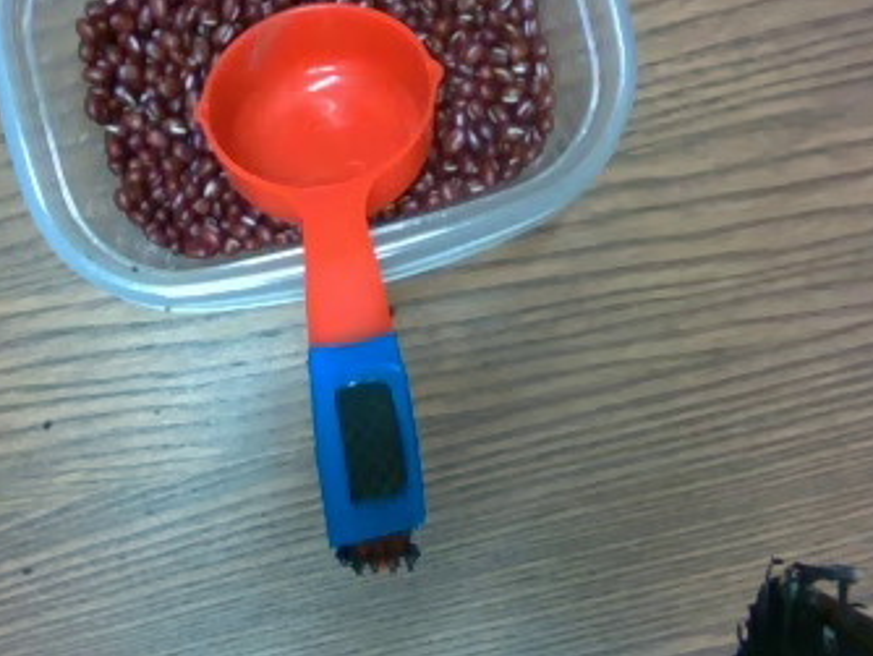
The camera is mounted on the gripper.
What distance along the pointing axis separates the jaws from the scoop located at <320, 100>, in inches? 7.3
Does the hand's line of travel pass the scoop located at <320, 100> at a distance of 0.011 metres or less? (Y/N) N
